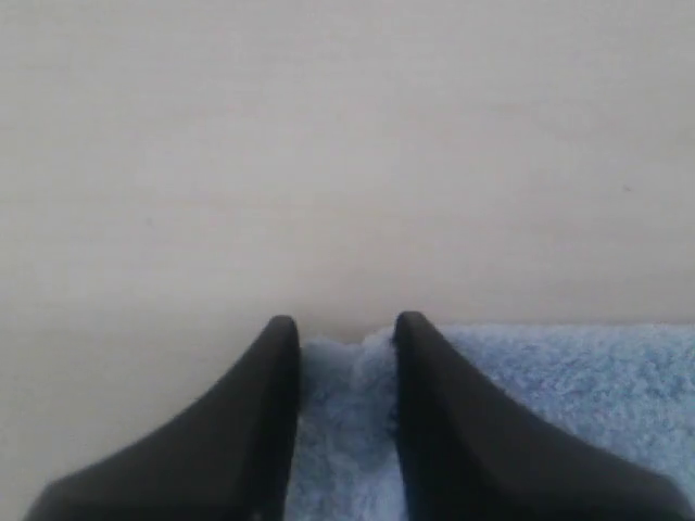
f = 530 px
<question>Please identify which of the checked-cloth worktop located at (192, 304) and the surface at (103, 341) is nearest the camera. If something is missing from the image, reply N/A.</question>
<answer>N/A</answer>
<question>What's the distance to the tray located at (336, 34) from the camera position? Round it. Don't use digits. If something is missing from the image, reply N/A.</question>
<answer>N/A</answer>
